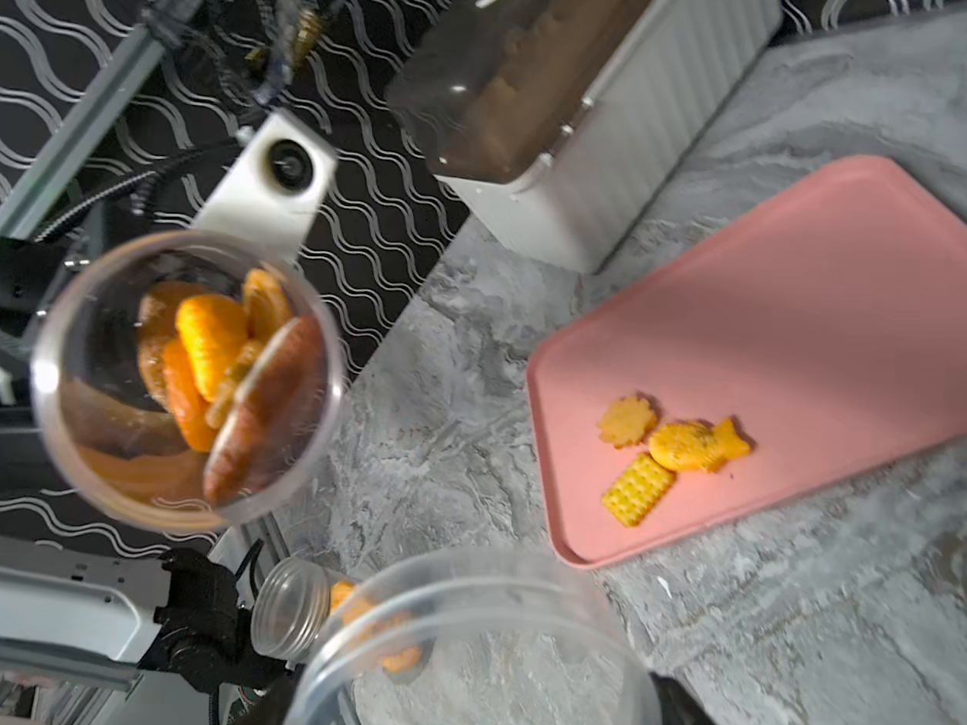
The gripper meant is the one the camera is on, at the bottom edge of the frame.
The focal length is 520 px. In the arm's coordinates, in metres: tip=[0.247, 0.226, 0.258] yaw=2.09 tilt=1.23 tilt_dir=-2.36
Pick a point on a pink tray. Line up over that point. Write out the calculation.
Pink tray: at (847, 324)
Spot straight below the gripper: (481, 712)
Offset right in the image: about 0.122 m
Offset up in the image: about 0.237 m
Image right, in the arm's axes = (cos(yaw), sin(yaw)) = (cos(2.09), sin(2.09)) = (-0.496, 0.868)
Image up, in the arm's axes = (-sin(yaw), cos(yaw)) = (-0.868, -0.496)
Move = offset right * image right + offset up * image up = 0.122 * (-0.496, 0.868) + 0.237 * (-0.868, -0.496) = (-0.266, -0.012) m
Goal = tip + move = (0.247, 0.226) + (-0.266, -0.012) = (-0.019, 0.214) m
Distance to move = sqrt((-0.266)^2 + (-0.012)^2) = 0.266 m
Lined up already (within 0.02 m)? 0.266 >= 0.02, so no
